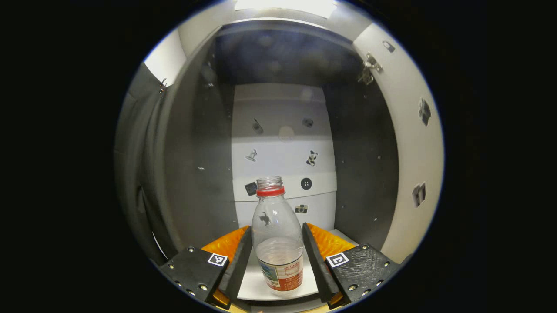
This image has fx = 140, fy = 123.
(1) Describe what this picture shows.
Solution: A fisheye view shows a clear bottle with a red ring at its neck standing between the black and orange jaws of a gripper, with dark panels and pale surfaces behind it.
(2) Distance between the upright bottle at (278, 243) and the spot at pixel (276, 193) please
(Unit: centimeters) Roughly is fine.
Solution: 6 centimeters
(3) distance from the spot at pixel (235, 189) to the spot at pixel (299, 101)? (Unit: centimeters) Roughly is fine.
Solution: 35 centimeters
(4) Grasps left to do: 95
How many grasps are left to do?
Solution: There are 95 grasps left to do.
(5) Compare the spot at pixel (276, 193) with the spot at pixel (303, 217): which one is closer to the camera?
Solution: The spot at pixel (276, 193)
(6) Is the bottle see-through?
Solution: Yes, the bottle is see-through.
(7) How far does the upright bottle at (278, 243) lie from the point of view of this shot? (Unit: centimeters) Roughly is fine.
Solution: 11 centimeters
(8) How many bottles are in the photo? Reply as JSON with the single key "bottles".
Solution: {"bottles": 1}
